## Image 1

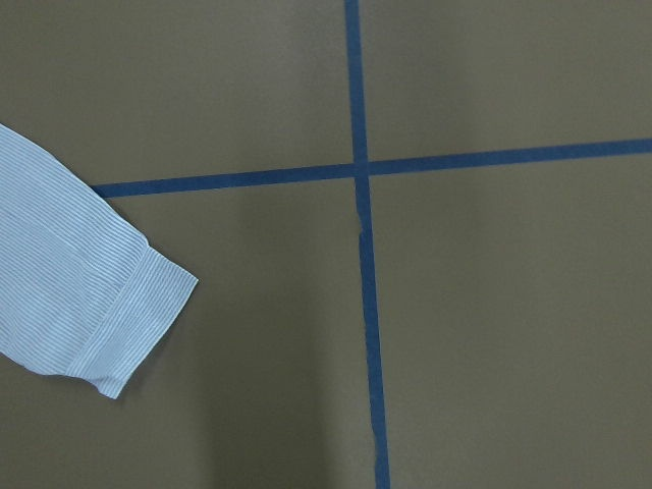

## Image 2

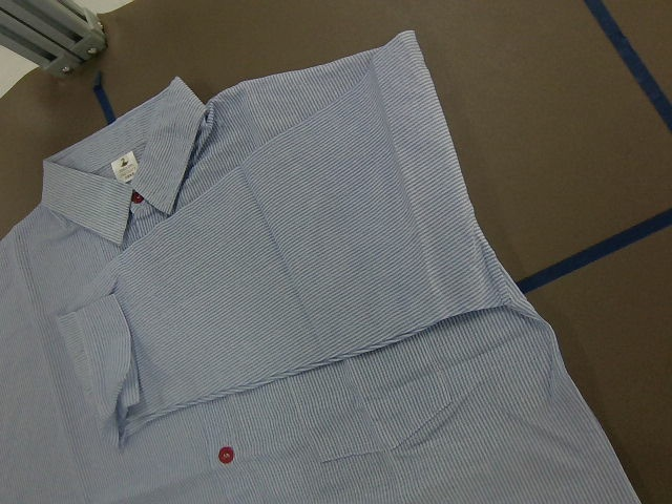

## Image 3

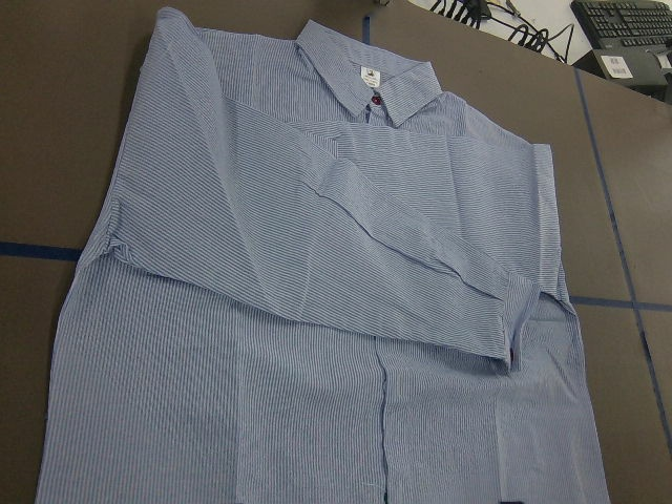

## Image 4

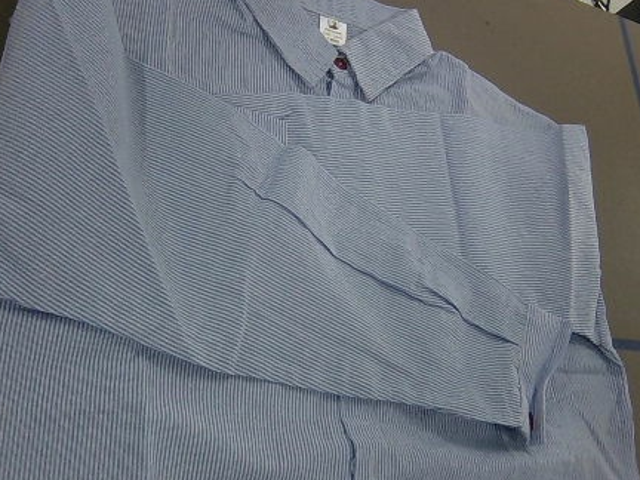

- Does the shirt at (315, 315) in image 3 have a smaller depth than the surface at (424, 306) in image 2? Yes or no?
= no
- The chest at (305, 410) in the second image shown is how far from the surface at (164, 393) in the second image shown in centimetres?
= 12.6
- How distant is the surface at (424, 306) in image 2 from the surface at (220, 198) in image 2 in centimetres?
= 19.8
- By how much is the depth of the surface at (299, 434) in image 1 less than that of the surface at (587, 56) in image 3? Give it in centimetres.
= 61.9
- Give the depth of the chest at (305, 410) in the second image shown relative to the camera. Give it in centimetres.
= 37.4
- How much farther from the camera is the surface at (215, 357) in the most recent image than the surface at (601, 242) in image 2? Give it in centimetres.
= 8.7
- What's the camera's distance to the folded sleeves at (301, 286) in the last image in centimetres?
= 47.2
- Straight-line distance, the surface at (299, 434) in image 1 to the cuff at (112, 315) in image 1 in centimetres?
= 15.7
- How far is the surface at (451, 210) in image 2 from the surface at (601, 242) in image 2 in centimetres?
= 10.4
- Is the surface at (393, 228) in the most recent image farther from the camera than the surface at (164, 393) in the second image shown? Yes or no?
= yes
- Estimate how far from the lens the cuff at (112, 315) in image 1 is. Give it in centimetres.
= 33.7
